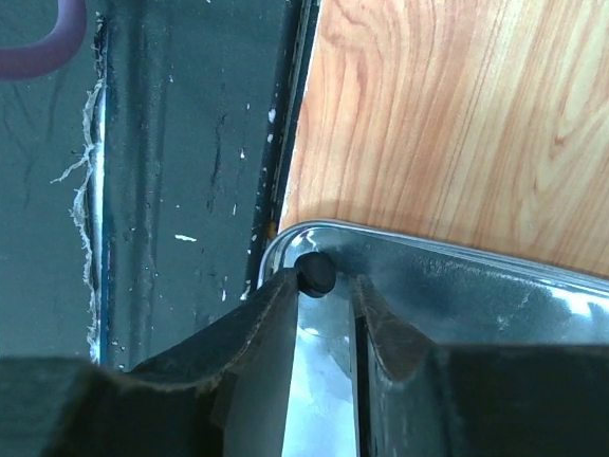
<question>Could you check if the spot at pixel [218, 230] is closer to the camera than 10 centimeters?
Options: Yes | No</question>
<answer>No</answer>
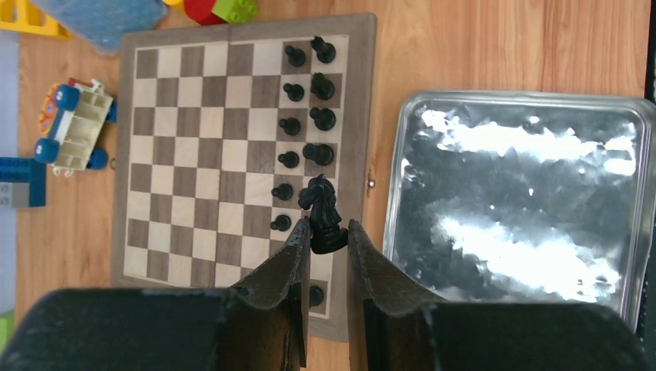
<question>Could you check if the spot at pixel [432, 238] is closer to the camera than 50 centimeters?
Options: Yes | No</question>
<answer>Yes</answer>
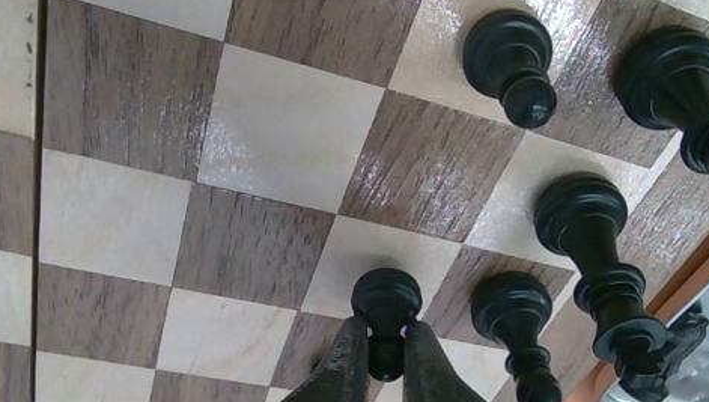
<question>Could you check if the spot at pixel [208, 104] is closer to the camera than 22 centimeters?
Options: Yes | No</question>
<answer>Yes</answer>
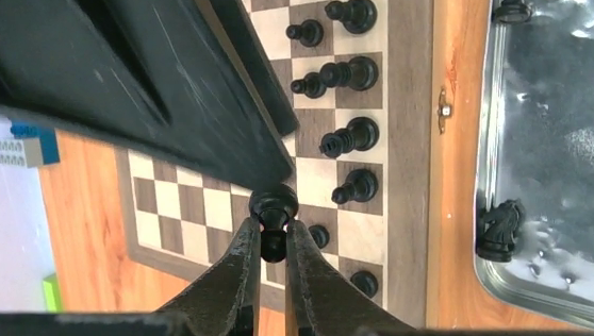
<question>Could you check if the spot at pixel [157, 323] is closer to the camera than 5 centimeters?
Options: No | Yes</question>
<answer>Yes</answer>
